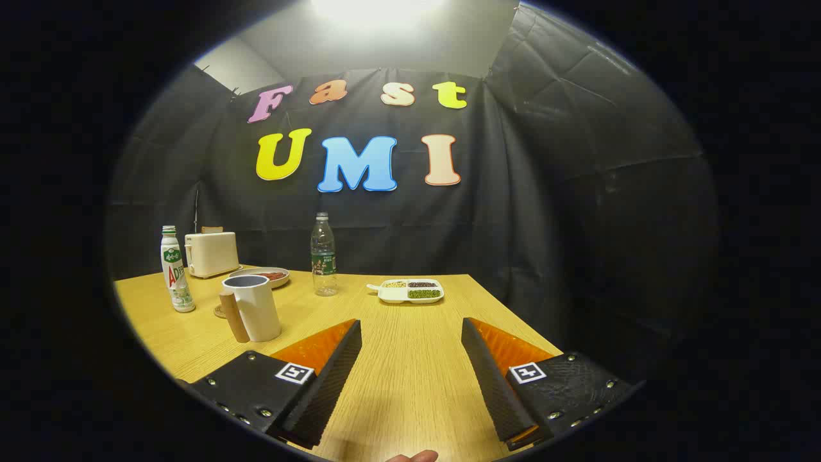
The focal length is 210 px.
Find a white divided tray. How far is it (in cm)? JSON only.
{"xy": [392, 294], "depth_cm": 43.6}
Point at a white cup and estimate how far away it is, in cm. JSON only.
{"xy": [254, 294], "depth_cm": 21.7}
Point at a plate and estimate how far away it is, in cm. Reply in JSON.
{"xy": [280, 281], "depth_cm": 48.4}
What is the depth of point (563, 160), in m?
0.559
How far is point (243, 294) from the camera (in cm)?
20.3
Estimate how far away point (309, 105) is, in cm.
77.8
